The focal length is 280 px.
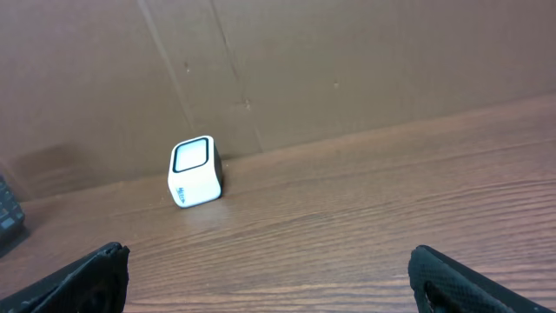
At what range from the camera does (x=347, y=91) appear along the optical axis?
57.9 cm

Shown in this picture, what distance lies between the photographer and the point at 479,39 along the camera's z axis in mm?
509

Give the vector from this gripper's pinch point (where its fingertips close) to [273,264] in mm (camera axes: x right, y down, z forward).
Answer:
(-3, 98, 248)

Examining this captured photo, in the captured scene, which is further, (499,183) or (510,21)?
(510,21)

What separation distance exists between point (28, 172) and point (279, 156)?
2.384ft

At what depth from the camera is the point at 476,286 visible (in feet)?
0.216

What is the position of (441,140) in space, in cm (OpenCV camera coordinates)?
(28.9, -2.6, 48.8)

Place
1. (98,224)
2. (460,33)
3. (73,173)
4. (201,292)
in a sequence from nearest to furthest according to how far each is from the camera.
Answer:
(201,292) → (460,33) → (98,224) → (73,173)

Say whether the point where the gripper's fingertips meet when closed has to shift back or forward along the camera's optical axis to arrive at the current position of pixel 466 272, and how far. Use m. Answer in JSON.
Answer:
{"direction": "back", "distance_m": 0.023}

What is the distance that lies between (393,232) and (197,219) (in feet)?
1.020

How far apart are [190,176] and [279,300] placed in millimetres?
285

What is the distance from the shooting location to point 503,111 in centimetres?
51.7

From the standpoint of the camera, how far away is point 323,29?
0.533 meters

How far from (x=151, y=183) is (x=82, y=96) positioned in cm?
26.1

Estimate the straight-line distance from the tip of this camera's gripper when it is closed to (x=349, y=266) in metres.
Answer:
0.246

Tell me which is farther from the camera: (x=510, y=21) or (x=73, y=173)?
(x=73, y=173)

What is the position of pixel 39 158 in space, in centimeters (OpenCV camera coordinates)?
(-64.3, 0.9, 76.0)

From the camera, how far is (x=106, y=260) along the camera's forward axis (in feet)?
0.271

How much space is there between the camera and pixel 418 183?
40.1 cm

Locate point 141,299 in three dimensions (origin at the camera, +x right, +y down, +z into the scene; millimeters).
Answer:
(-169, 181, 351)

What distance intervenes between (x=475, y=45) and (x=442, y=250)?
16.63 inches

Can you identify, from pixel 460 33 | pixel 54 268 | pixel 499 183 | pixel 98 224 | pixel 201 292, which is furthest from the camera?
pixel 98 224

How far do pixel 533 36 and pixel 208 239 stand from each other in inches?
25.92

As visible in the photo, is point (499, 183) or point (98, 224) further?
point (98, 224)

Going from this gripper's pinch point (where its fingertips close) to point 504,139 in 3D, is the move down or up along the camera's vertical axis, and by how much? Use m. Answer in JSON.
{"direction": "up", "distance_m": 0.060}

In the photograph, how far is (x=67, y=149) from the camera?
2.413 ft

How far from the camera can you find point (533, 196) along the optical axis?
324 mm
